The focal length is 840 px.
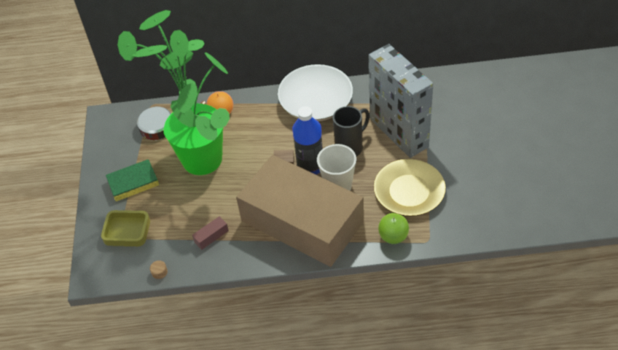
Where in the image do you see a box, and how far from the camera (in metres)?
(301, 209), 1.765 metres

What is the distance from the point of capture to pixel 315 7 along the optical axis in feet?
7.360

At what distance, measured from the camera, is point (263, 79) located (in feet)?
7.977

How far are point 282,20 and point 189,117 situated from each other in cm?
57.2

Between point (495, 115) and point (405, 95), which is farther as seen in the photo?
point (495, 115)

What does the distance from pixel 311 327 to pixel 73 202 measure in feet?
3.106

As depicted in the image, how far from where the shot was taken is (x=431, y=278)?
2.569m

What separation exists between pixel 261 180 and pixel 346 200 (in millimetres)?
192

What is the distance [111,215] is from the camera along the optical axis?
1884 millimetres

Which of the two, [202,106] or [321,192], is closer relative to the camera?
[321,192]

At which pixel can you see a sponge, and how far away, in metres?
(132,180), 1.929 metres

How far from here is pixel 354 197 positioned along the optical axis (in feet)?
5.822

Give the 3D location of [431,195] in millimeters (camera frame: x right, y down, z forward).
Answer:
(270, 46, 1867)

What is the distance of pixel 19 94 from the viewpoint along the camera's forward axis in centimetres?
318.3

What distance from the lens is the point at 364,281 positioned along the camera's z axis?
2.576 meters

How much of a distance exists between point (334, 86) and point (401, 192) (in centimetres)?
36.2

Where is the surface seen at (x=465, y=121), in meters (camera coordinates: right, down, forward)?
(0.372, -0.127, 2.006)

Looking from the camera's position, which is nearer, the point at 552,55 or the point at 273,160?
the point at 273,160

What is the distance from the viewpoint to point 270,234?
1830 millimetres
